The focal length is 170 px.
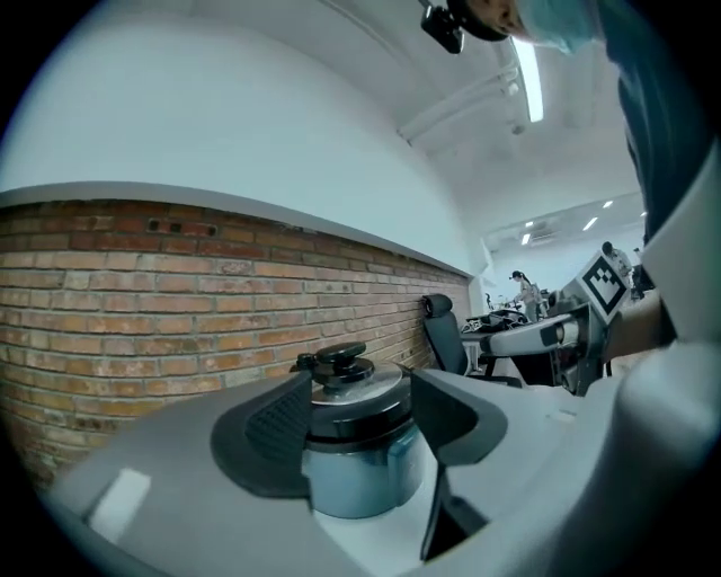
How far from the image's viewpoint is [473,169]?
218.3 cm

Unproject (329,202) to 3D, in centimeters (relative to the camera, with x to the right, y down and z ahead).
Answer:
(-11.7, -32.7, 61.1)

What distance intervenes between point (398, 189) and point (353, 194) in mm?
489

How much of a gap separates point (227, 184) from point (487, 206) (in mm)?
3247

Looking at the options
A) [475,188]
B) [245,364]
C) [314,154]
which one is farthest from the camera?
[475,188]

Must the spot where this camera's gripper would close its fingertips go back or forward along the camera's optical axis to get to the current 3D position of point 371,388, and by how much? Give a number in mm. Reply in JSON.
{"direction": "forward", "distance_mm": 118}

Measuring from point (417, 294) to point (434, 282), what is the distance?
0.390m

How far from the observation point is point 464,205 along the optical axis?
2.493 meters

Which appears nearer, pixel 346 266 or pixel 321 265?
pixel 321 265

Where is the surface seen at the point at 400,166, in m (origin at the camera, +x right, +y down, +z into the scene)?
(0.324, -0.963, 1.169)

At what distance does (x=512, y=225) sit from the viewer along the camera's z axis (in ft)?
6.674

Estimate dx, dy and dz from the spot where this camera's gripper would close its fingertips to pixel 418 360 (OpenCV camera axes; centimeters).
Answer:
(40.6, 46.5, 99.9)

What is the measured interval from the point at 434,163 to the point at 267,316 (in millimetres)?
2895

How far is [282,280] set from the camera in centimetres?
57.9

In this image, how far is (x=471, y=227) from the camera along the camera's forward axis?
2460mm

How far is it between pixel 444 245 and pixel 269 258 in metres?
1.489

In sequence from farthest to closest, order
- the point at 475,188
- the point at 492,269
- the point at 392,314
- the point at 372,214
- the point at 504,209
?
the point at 492,269, the point at 475,188, the point at 504,209, the point at 392,314, the point at 372,214

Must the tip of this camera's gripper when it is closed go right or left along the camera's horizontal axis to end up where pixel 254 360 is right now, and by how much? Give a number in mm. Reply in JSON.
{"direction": "left", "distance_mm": 345}

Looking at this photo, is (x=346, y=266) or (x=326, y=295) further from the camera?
(x=346, y=266)

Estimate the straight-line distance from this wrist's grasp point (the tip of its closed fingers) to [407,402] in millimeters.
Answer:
143

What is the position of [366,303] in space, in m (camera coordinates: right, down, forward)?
(0.035, 0.086, 0.851)

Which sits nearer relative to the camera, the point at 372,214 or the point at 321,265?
the point at 321,265

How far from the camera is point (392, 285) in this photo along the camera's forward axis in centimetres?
102.8

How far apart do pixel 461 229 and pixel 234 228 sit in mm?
2762

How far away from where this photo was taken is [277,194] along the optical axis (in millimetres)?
468

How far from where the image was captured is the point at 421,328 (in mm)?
1204

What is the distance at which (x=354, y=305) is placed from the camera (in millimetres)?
793
